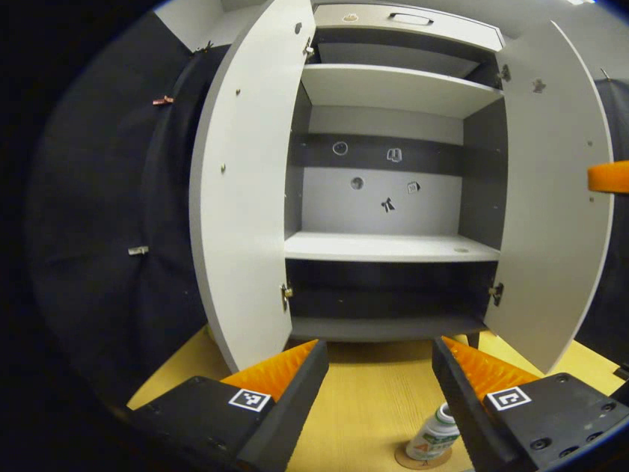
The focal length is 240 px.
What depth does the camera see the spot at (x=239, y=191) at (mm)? around 277 mm
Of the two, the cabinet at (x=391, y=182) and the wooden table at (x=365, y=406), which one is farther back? the cabinet
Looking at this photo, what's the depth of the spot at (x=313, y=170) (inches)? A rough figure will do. around 28 in
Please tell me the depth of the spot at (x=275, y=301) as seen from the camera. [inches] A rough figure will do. around 16 in
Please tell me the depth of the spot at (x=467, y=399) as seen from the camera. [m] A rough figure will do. around 0.06 m
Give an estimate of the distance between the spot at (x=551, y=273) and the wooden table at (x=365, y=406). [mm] around 465 mm
